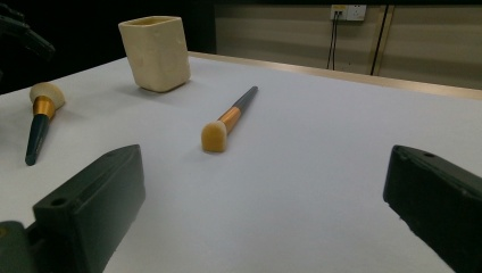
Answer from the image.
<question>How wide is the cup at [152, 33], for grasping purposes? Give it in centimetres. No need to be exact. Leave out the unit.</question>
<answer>9</answer>
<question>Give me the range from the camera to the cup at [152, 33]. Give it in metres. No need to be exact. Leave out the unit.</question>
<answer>0.36</answer>
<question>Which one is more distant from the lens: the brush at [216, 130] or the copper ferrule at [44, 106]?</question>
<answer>copper ferrule</answer>
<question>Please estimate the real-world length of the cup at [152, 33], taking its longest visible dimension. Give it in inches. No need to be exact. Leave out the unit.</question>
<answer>5</answer>
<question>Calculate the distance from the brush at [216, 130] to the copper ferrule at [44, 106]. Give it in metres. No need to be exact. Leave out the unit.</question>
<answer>0.27</answer>
